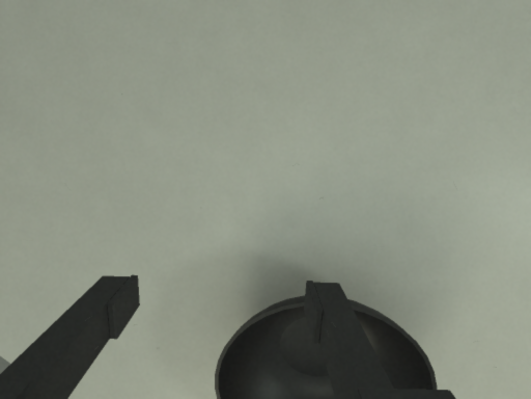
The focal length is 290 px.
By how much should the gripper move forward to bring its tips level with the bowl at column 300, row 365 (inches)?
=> approx. 5.7in
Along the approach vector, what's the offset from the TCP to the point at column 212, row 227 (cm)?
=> approx. 15.1cm
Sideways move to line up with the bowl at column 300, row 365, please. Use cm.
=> right 5.2cm
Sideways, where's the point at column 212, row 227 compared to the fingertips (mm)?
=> left 28mm
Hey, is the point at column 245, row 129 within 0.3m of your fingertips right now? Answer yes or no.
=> yes
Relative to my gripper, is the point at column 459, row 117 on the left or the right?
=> right
